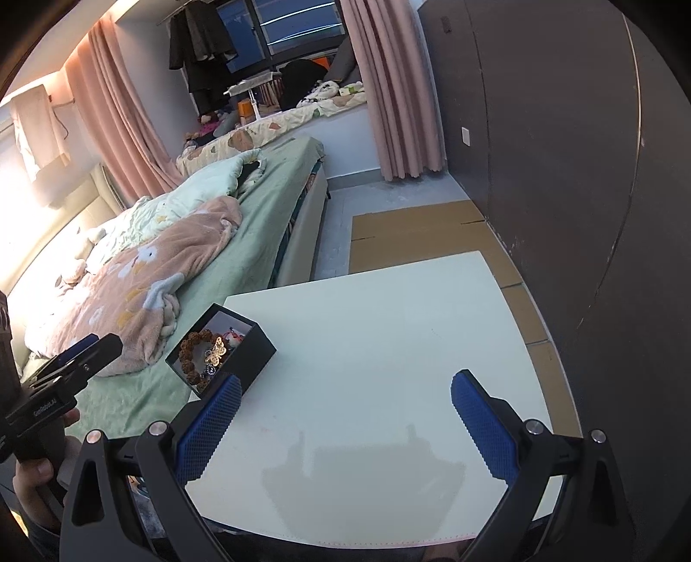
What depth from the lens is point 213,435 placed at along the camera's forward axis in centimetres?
7.8

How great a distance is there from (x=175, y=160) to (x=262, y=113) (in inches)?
32.94

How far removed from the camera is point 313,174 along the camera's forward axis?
4.347ft

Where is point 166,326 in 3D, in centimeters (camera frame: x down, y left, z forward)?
(6.0, 35.7, 44.1)

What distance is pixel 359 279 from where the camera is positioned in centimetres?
40.8

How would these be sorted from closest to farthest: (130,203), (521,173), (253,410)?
1. (253,410)
2. (521,173)
3. (130,203)

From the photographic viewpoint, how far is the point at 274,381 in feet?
1.043

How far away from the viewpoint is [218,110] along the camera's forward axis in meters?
1.969

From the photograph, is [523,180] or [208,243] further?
[523,180]

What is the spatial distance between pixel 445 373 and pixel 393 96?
1569mm

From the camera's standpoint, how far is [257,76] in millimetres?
1280

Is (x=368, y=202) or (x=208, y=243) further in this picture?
(x=368, y=202)

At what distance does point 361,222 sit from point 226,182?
777 millimetres

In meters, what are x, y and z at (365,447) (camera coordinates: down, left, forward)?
(0.151, -0.020, 0.236)

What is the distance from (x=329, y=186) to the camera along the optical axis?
1.802m

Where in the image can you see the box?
(223, 352)

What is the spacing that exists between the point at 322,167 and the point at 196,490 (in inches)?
73.57

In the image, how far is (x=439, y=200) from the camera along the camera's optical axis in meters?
1.384
